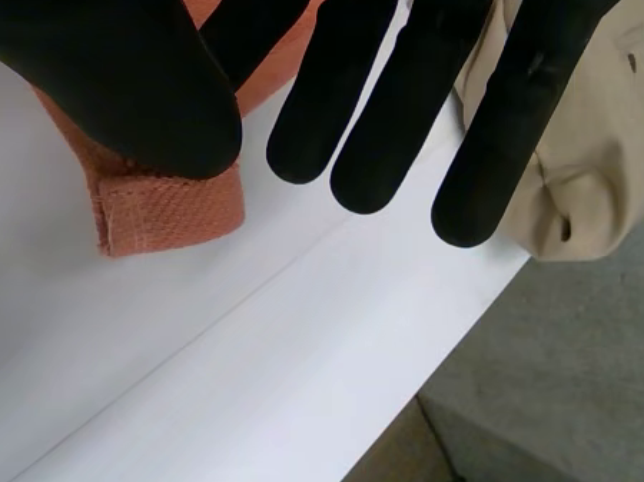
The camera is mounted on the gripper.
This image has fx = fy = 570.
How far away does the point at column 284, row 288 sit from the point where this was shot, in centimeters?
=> 28.6 cm
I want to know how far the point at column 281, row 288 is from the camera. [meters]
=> 0.286 m
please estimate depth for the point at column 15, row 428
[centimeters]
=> 21.0 cm
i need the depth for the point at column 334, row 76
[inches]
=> 5.3 in
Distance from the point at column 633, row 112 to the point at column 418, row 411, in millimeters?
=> 1266 mm
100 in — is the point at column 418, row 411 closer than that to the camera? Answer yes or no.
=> yes
